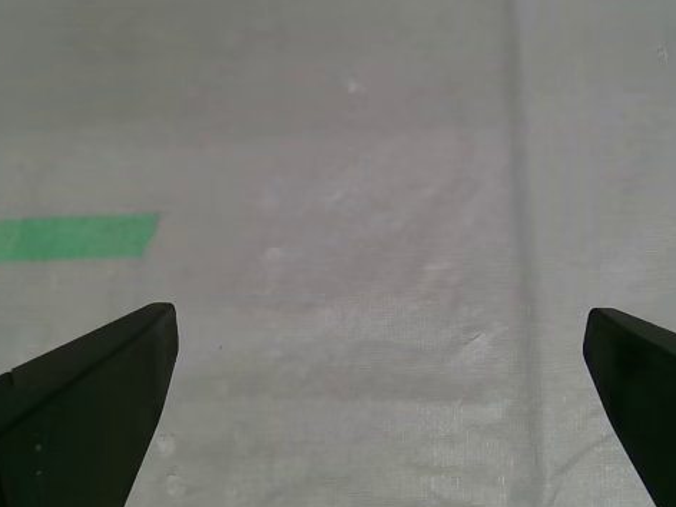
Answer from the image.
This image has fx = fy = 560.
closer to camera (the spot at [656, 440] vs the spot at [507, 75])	the spot at [656, 440]
